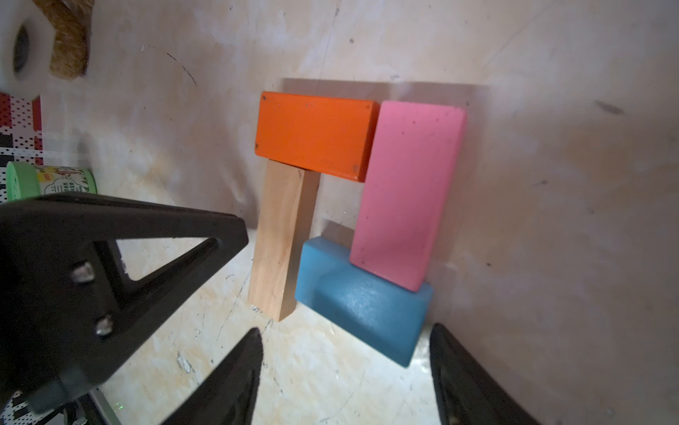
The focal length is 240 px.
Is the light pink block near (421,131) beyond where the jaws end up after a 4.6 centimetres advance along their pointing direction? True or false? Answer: false
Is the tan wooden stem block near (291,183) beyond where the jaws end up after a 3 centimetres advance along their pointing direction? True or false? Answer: true
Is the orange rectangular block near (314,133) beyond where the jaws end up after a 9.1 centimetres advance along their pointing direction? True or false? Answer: false
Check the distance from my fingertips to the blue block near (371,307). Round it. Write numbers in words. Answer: two centimetres
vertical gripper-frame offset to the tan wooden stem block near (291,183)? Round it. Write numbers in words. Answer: five centimetres up
